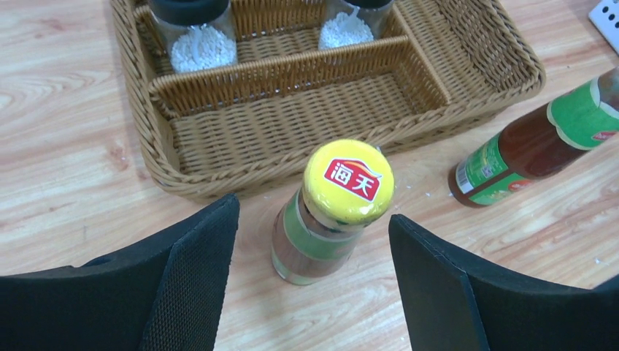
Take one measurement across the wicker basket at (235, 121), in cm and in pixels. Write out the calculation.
Physical size: about 35.1 cm
Opposite edges: (130, 100), (517, 100)
Size in the image = 517 - 130 = 387 px
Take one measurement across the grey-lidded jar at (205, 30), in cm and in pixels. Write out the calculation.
Physical size: about 6.0 cm
Opposite edges: (161, 37), (234, 27)
Size in the image = sqrt((234 - 161)^2 + (37 - 27)^2) = 74 px
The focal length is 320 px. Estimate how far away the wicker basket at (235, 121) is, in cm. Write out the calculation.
Distance from the camera = focal length * physical size / size in the image = 320 * 35.1 / 387 = 29.0 cm
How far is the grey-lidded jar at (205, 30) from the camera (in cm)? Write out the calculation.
Distance from the camera = focal length * physical size / size in the image = 320 * 6.0 / 74 = 25.9 cm
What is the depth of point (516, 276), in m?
0.080
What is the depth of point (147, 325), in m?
0.067
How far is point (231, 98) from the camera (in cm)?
30.8
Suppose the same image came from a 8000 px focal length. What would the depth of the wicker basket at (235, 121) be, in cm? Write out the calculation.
Distance from the camera = focal length * physical size / size in the image = 8000 * 35.1 / 387 = 725.6 cm
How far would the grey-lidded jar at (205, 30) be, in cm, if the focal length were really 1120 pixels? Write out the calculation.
Distance from the camera = focal length * physical size / size in the image = 1120 * 6.0 / 74 = 90.8 cm
